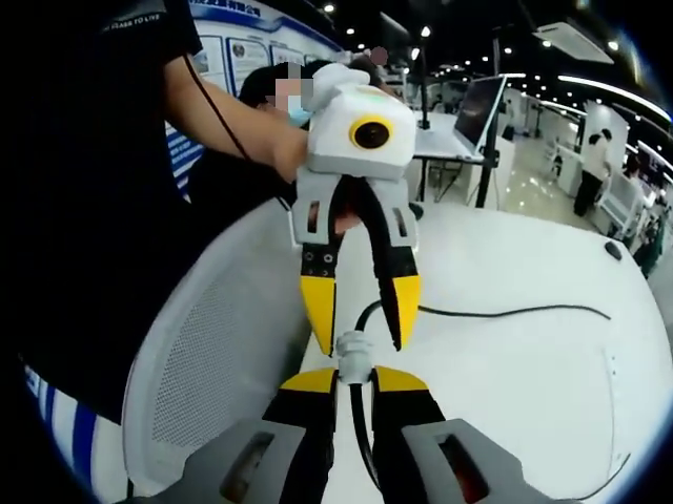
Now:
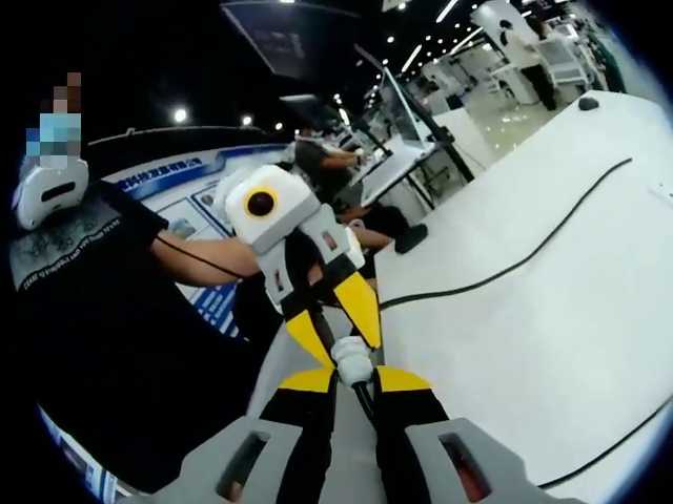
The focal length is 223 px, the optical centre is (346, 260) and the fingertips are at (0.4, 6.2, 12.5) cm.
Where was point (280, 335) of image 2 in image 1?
[234, 231]
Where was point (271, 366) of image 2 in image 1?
[212, 261]
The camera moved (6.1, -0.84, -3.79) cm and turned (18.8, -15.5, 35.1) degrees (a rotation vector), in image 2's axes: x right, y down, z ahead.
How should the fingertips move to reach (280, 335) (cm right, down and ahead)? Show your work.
Match in image 1: (234, 231)
Lens distortion: too large to triangulate
Depth by eye ≈ 33.8 cm
Right of the camera ≈ -10.7 cm
Down from the camera ≈ 12.2 cm
Offset = (right, down, depth) - fingertips = (-10.7, 12.2, 33.8) - (0.4, 6.2, 12.5) = (-11.1, 6.0, 21.3) cm
Between the fingers? no
